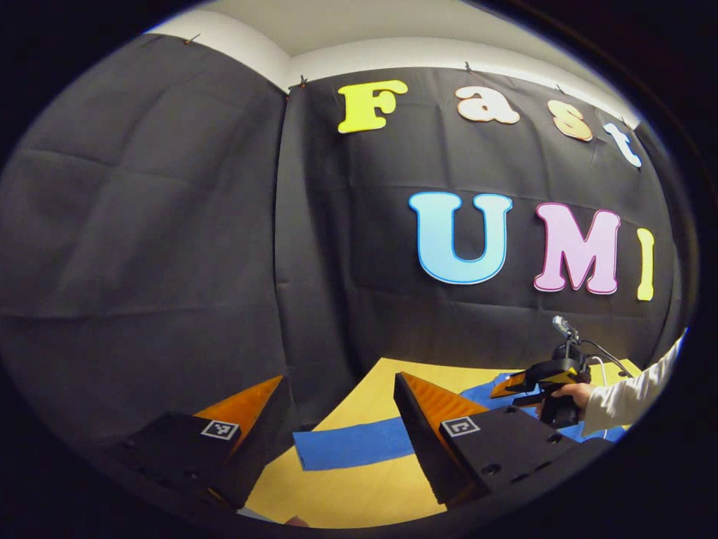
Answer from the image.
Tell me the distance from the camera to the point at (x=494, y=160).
about 24.1 inches
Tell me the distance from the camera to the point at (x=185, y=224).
about 19.0 inches
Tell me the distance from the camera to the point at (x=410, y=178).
about 27.8 inches
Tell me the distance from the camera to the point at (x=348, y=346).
about 35.3 inches
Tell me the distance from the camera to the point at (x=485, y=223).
about 25.6 inches
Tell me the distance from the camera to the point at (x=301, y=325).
about 33.4 inches
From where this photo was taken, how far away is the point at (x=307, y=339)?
about 33.8 inches
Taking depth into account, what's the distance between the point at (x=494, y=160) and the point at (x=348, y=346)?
about 36.7 inches
